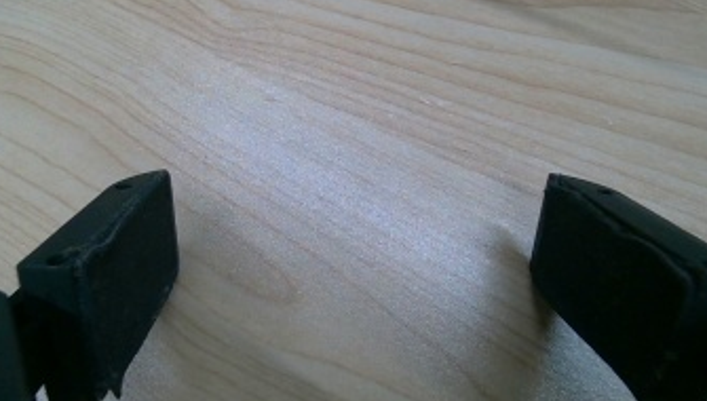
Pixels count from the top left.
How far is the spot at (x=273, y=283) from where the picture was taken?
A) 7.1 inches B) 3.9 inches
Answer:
B)
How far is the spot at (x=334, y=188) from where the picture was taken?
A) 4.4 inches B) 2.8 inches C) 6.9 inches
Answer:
A)
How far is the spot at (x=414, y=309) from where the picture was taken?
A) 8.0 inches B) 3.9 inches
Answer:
B)
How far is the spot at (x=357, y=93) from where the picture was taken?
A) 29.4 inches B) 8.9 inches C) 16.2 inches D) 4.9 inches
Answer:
D)
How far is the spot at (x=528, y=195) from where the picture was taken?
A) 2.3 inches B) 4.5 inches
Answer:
B)
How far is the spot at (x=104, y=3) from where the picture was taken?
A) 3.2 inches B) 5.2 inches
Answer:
B)
